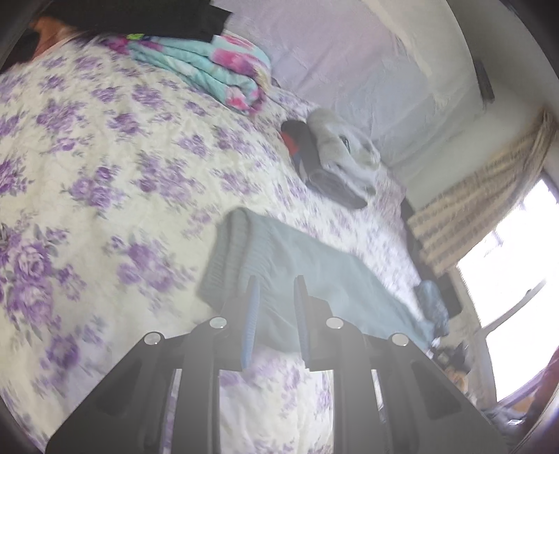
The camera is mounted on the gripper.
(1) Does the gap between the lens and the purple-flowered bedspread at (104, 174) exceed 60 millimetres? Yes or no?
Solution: Yes
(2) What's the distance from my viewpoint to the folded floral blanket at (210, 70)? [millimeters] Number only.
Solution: 329
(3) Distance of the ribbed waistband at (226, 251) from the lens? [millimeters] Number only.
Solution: 177
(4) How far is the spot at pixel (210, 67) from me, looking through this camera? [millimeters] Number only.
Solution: 326
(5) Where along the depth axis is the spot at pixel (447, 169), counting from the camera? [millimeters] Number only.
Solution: 967
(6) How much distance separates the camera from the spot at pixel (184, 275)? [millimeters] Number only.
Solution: 144
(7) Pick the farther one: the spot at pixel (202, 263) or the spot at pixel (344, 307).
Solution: spot at pixel (344, 307)
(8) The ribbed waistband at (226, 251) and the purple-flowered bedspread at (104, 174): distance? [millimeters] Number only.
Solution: 127
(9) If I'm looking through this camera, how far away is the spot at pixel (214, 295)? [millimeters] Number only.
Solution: 146
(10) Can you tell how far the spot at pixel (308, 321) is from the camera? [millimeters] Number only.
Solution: 75
